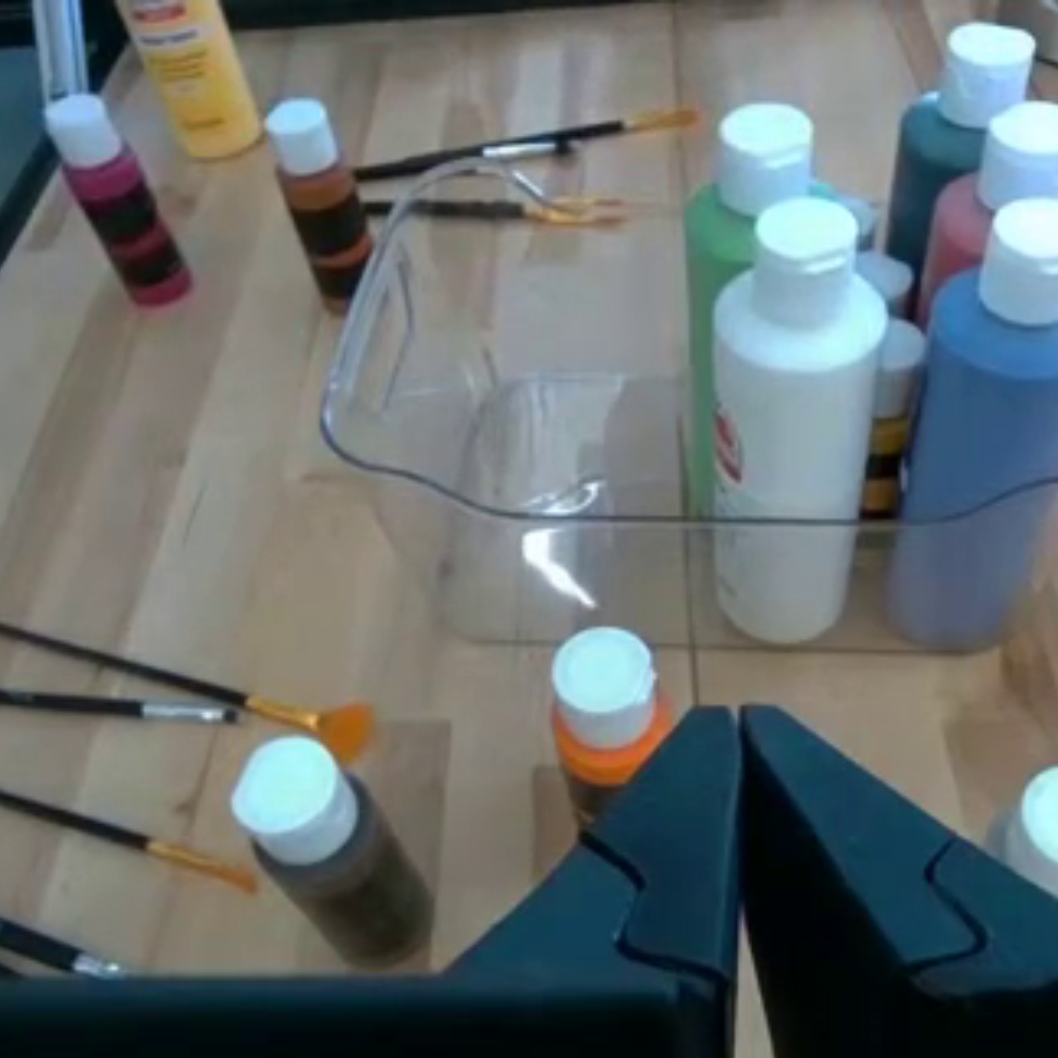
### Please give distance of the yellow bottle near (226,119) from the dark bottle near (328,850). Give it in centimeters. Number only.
50.8

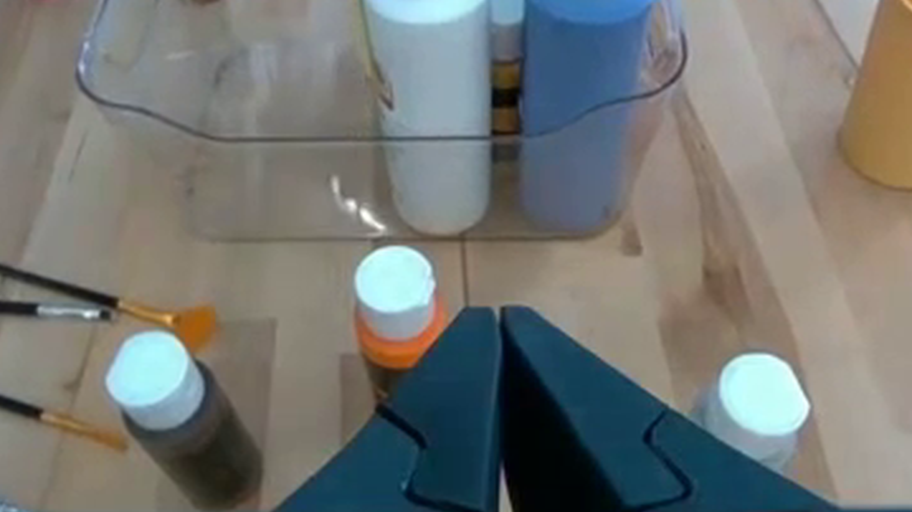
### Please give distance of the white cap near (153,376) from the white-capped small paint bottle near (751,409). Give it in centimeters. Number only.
18.6

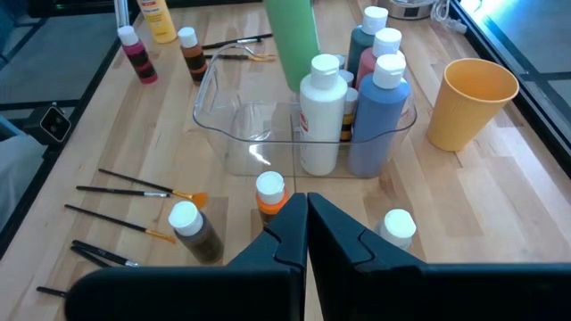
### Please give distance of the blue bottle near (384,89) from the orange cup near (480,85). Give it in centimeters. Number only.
18.8

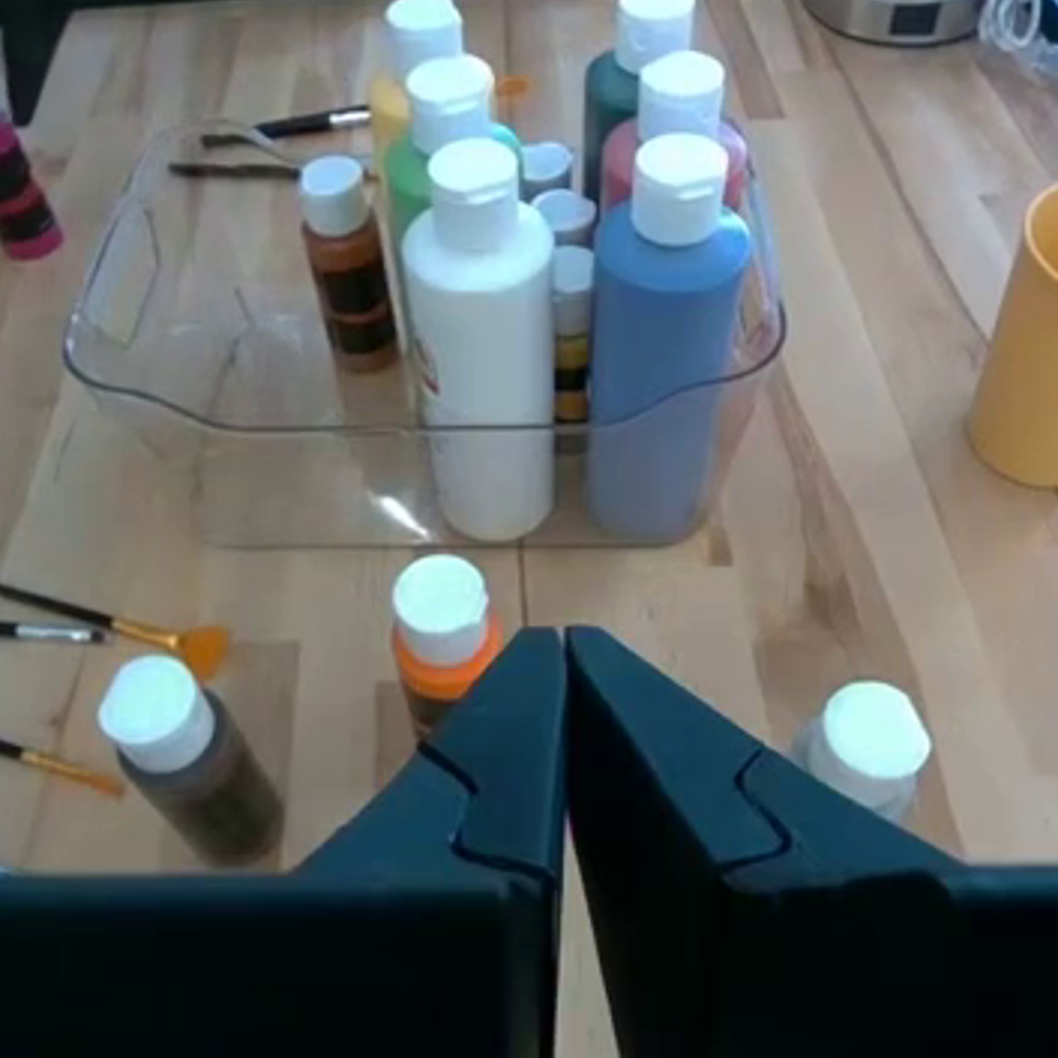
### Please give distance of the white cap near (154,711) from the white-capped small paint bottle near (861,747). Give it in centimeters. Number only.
18.6

